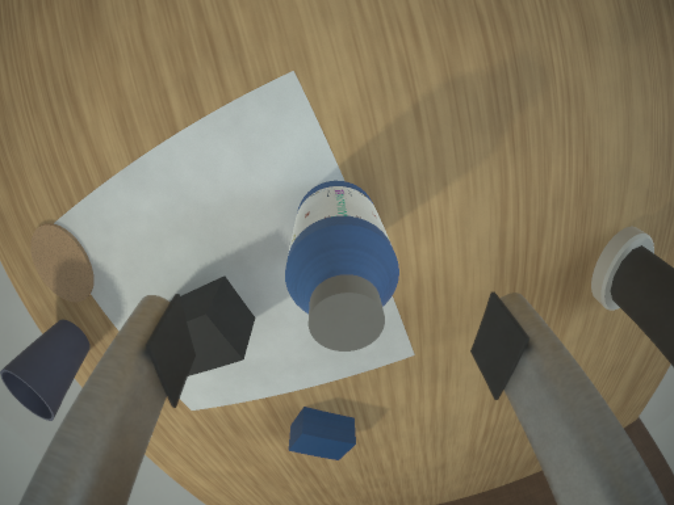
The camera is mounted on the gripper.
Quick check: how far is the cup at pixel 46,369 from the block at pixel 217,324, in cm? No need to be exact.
about 20 centimetres
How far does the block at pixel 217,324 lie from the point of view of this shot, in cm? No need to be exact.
about 21 centimetres
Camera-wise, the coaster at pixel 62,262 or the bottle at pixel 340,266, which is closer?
the bottle
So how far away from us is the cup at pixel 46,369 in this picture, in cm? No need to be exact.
about 21 centimetres
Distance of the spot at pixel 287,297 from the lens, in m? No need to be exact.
about 0.25 metres
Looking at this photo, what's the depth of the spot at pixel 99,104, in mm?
about 177 millimetres
